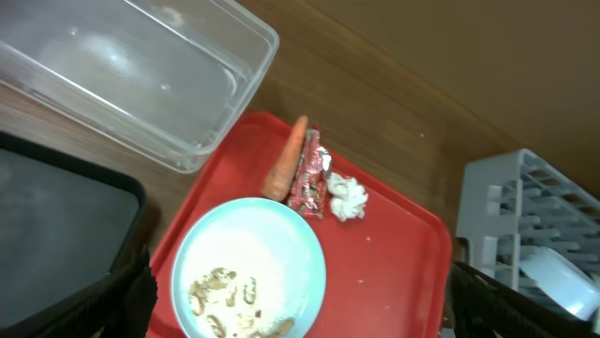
| range to the carrot from gripper tips | 295 mm |
| tool tip to the plate seen at column 253, row 235 along axis | 237 mm |
| the plate seen at column 253, row 235 offset from gripper (L/R) | Left by 59 mm |
